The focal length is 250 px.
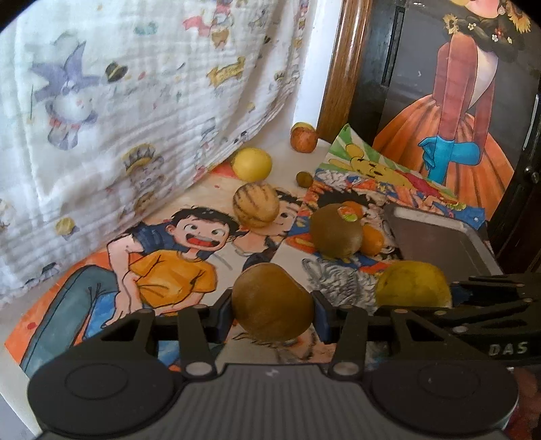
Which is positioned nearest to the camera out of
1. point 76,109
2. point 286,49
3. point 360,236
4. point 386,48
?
point 76,109

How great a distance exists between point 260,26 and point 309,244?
279 millimetres

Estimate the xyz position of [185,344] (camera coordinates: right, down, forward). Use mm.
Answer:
(-27, 34, 70)

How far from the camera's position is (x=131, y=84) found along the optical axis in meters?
0.133

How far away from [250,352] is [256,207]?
0.149 meters

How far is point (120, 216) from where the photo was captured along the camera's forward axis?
0.178m

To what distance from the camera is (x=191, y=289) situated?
196mm

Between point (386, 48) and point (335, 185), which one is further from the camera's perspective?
point (386, 48)

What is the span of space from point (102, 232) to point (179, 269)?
0.076 metres

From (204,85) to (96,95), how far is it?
0.120 m

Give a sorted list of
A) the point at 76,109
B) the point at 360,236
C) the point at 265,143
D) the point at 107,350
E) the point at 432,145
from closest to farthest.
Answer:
the point at 107,350
the point at 76,109
the point at 360,236
the point at 265,143
the point at 432,145

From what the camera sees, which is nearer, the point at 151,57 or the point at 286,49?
the point at 151,57

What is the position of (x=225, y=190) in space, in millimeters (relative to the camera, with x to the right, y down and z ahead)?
(-64, -61, 340)

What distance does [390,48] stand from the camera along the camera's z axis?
1.923 ft

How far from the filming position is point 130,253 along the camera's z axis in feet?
0.674

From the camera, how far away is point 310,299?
131 mm

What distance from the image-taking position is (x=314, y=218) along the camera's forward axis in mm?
262

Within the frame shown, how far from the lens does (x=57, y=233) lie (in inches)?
4.77

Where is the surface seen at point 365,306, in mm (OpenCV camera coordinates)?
(86, 66, 213)

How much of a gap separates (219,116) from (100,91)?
157 mm

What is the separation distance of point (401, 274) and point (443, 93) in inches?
32.59

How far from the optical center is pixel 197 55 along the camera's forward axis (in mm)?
176

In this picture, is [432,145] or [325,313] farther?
[432,145]
